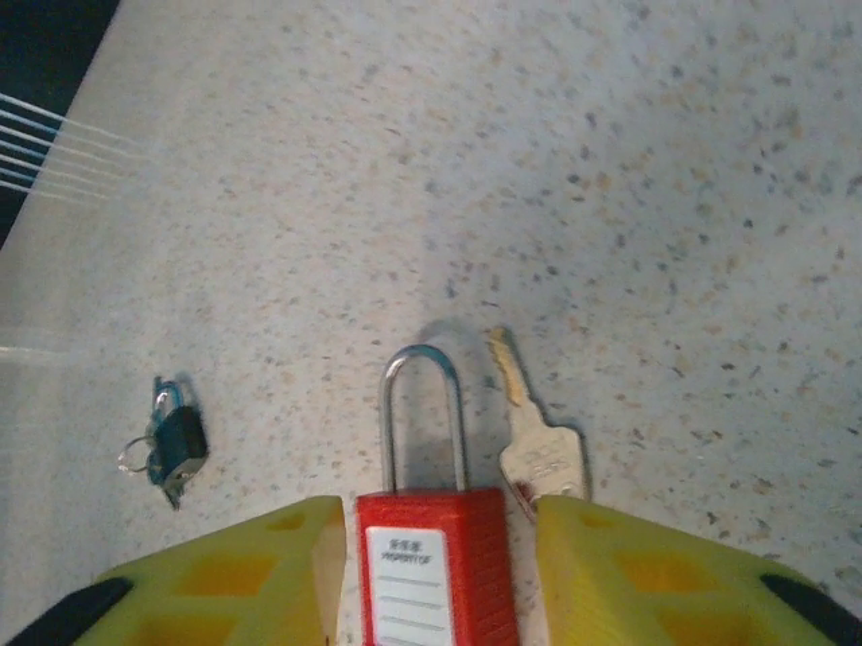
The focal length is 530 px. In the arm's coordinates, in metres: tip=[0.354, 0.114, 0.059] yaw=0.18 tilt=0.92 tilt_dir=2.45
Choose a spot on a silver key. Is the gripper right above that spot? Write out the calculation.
Silver key: at (539, 451)
Spot straight below the gripper: (569, 497)
Gap right in the image ≈ -0.006 m
Gap up in the image ≈ 0.011 m
Image right, in the arm's axes = (cos(yaw), sin(yaw)) = (cos(0.18), sin(0.18)) = (0.984, 0.179)
Image up, in the arm's axes = (-sin(yaw), cos(yaw)) = (-0.179, 0.984)
Move = gap right × image right + gap up × image up = -0.006 × (0.984, 0.179) + 0.011 × (-0.179, 0.984) = (-0.008, 0.010) m
New position = tip + move = (0.354, 0.114) + (-0.008, 0.010) = (0.346, 0.124) m
Length of the move = √((-0.008)² + 0.010²) = 0.013 m
Lined up (within 0.02 m)? 0.013 < 0.02, so yes
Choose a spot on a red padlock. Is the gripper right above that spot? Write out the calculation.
Red padlock: at (434, 572)
Spot straight below the gripper: (569, 497)
Gap right in the image ≈ -0.027 m
Gap up in the image ≈ -0.018 m
Image right, in the arm's axes = (cos(yaw), sin(yaw)) = (cos(0.18), sin(0.18)) = (0.984, 0.179)
Image up, in the arm's axes = (-sin(yaw), cos(yaw)) = (-0.179, 0.984)
Move = gap right × image right + gap up × image up = -0.027 × (0.984, 0.179) + (-0.018) × (-0.179, 0.984) = (-0.023, -0.023) m
New position = tip + move = (0.354, 0.114) + (-0.023, -0.023) = (0.331, 0.091) m
Length of the move = √((-0.023)² + (-0.023)²) = 0.033 m
Lined up (within 0.02 m)? 0.033 ≥ 0.02, so no
